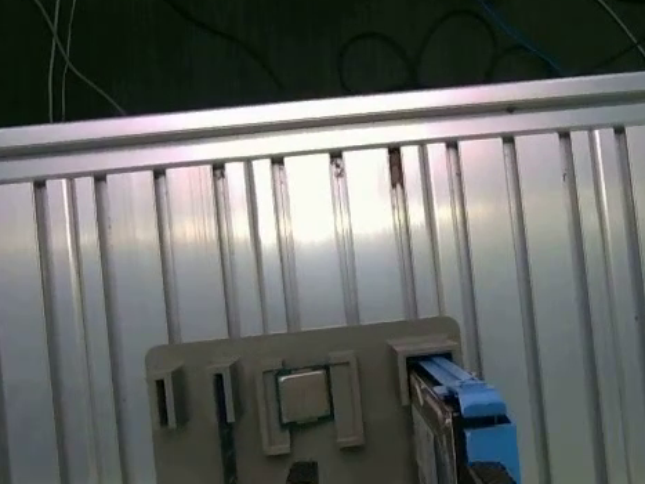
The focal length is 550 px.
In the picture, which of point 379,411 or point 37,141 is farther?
point 37,141

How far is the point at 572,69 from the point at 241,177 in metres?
1.122

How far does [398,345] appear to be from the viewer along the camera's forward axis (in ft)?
1.136

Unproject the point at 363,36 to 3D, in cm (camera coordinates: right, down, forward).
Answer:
(9.4, -45.9, 125.0)

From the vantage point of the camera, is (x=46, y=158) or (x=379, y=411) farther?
(x=46, y=158)

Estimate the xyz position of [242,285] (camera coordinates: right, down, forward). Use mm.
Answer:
(-54, 30, 374)

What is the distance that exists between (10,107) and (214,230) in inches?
43.99

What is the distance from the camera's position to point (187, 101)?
4.092 feet

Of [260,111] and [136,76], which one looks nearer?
[260,111]

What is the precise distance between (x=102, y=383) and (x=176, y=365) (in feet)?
0.178

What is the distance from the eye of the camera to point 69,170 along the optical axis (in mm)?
381

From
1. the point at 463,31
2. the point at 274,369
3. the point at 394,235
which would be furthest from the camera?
the point at 463,31

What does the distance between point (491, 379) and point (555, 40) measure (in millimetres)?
1126

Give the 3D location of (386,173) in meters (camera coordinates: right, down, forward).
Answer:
(0.044, -0.046, 0.377)

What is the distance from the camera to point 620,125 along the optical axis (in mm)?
375

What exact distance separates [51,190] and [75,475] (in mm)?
191

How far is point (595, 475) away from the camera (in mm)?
355

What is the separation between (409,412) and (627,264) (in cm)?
18.5

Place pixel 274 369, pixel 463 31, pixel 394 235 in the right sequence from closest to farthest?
1. pixel 274 369
2. pixel 394 235
3. pixel 463 31

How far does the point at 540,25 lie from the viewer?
1.250m

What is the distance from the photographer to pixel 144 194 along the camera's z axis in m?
0.381

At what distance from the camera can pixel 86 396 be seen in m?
0.371

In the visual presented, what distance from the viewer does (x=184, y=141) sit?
0.387 metres
